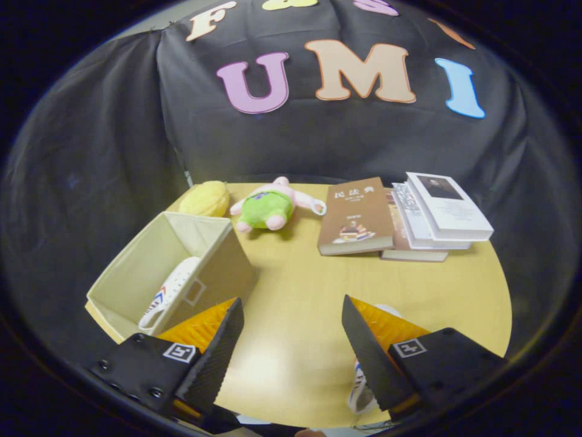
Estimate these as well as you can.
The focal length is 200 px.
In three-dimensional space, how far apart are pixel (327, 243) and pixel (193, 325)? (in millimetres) 354
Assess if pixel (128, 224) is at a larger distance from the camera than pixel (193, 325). yep
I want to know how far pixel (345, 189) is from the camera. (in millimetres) 592
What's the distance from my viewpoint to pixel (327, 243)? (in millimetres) 417
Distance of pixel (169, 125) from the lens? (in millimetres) 745
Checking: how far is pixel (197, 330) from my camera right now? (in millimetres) 86
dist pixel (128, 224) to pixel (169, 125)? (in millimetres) 573
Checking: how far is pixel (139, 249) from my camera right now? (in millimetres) 307
